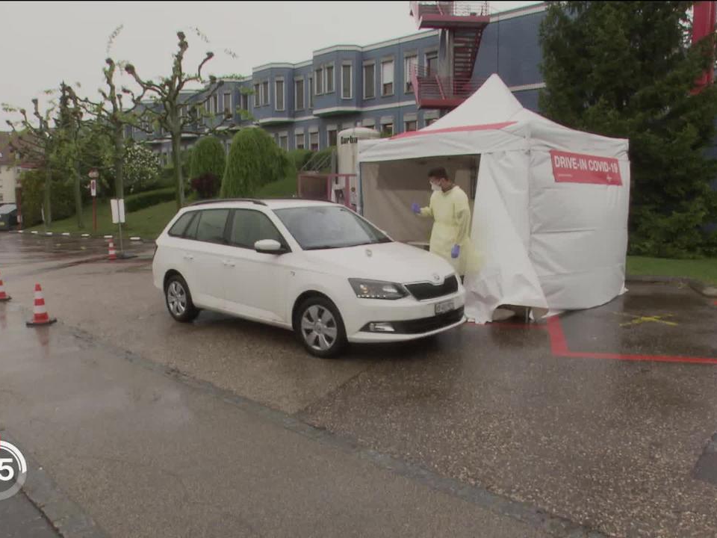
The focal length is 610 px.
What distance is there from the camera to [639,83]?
51.1 ft

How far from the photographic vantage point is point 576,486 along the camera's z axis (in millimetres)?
3769

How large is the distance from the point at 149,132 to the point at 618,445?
79.5 ft

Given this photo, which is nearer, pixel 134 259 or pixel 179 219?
pixel 179 219

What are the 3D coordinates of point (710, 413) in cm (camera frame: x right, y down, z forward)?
(286, 117, 498)

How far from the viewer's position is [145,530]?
334 centimetres

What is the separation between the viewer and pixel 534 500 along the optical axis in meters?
3.61

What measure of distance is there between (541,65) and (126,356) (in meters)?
14.4

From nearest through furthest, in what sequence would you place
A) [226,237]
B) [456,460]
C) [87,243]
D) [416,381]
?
1. [456,460]
2. [416,381]
3. [226,237]
4. [87,243]

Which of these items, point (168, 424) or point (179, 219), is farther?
point (179, 219)

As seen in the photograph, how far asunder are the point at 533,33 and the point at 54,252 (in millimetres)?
21098

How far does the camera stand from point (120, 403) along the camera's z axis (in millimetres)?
5380

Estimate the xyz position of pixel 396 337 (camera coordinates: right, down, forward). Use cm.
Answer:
(38, 70, 623)

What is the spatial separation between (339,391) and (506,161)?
14.3 ft

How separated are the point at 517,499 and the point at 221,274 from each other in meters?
5.04

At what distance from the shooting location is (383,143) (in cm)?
1000

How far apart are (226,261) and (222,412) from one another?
9.35 feet

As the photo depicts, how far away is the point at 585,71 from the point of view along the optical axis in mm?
16203

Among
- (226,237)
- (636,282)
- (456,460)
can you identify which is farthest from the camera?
(636,282)

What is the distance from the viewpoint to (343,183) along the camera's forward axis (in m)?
17.3

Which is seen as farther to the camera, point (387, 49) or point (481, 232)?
point (387, 49)

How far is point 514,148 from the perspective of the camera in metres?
8.32

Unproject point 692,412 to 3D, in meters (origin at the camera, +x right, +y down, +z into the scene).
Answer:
(2.72, 1.17, 5.00)
